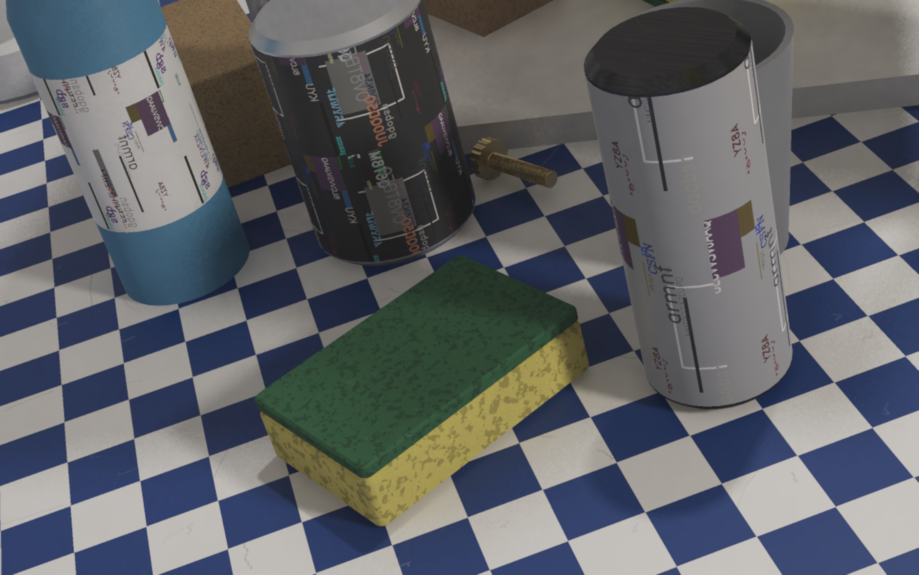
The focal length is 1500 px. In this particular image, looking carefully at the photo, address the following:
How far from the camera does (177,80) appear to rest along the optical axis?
24.84 inches

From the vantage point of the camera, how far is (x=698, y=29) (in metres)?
0.474

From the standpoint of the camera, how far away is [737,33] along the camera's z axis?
0.466 meters

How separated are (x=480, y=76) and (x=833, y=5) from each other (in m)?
0.174

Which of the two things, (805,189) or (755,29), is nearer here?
(755,29)

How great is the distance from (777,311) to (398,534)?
0.150 metres

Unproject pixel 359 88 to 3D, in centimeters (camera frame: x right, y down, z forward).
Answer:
(-4.0, -8.0, 60.2)

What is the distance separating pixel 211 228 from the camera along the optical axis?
2.162 ft

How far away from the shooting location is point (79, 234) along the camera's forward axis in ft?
2.431

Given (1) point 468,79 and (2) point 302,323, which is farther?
(1) point 468,79

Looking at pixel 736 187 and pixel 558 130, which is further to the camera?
pixel 558 130

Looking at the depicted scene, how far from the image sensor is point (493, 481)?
52.6 cm

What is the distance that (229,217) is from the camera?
2.198ft

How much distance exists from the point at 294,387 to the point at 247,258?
0.495 ft

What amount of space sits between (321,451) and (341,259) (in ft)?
0.503

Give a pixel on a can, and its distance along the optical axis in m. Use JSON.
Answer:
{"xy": [692, 203], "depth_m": 0.476}

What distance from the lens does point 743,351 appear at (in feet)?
1.677

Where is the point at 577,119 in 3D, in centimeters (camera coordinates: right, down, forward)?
(5.5, -7.8, 69.6)
